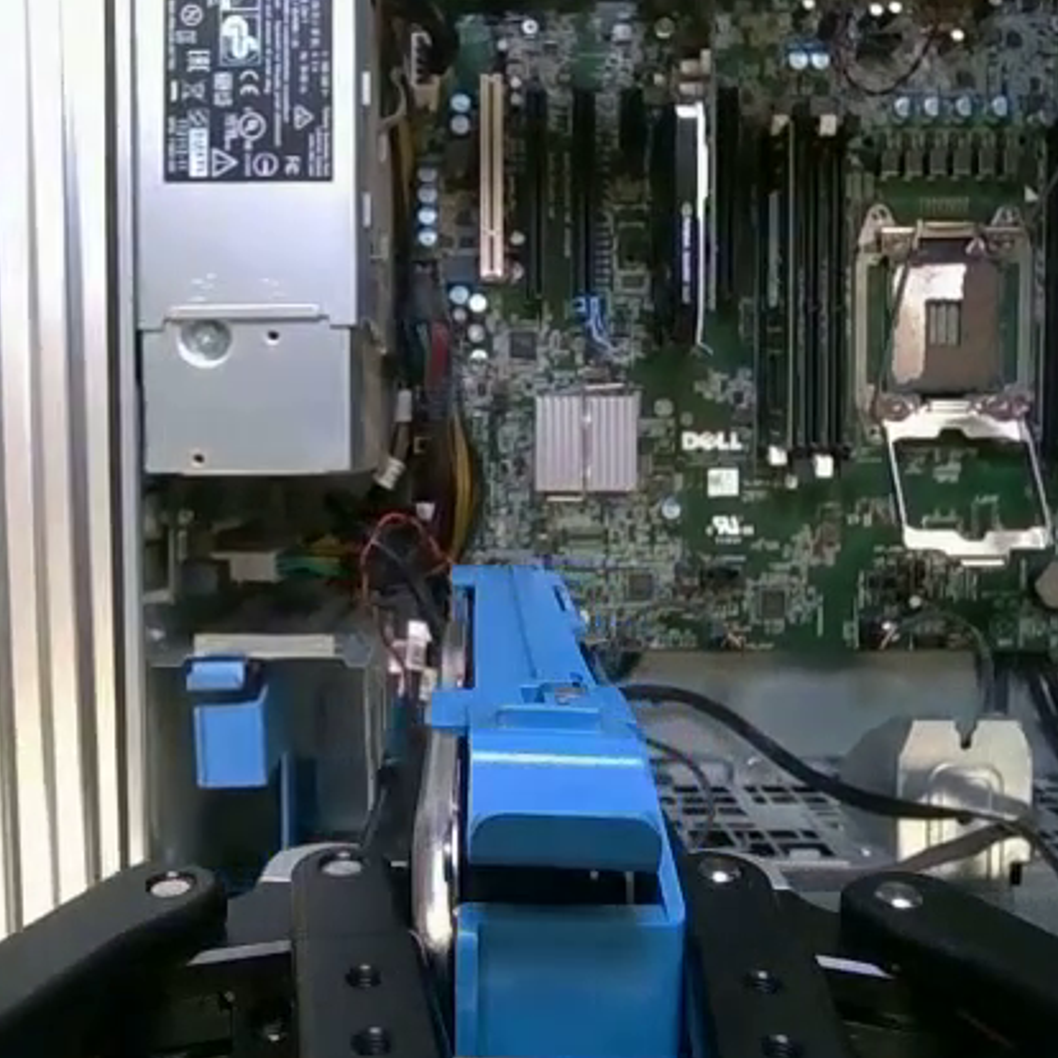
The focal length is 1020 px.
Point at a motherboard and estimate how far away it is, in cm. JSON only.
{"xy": [793, 259], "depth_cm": 43.7}
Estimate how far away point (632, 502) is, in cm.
44.8
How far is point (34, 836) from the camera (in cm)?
48.5
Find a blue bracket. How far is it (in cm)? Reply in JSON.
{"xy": [560, 982], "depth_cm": 9.6}
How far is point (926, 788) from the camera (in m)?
0.37
